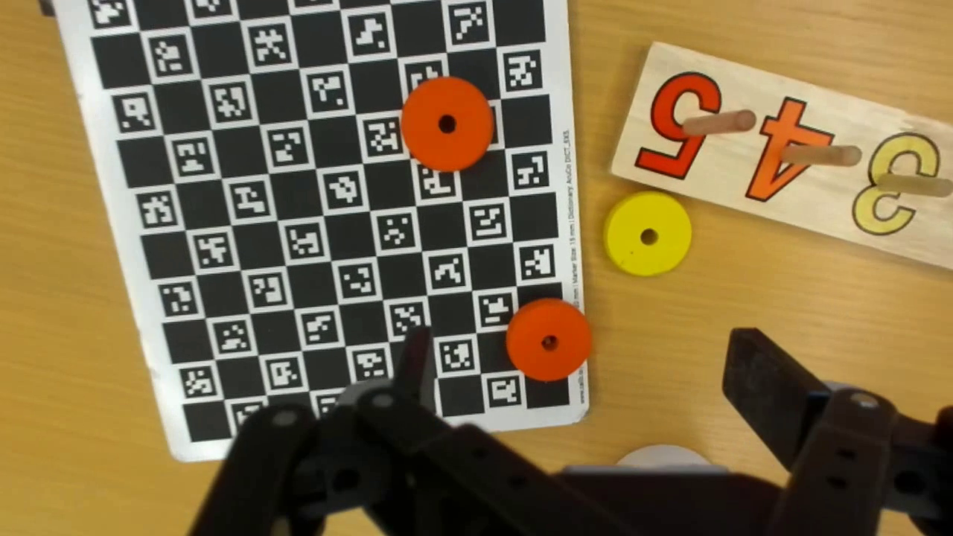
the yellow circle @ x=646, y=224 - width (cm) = 3.6
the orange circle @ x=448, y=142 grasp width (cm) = 3.6
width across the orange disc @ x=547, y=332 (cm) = 3.7
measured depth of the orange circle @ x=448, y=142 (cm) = 21.8
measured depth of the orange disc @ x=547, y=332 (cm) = 23.7
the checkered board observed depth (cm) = 23.8
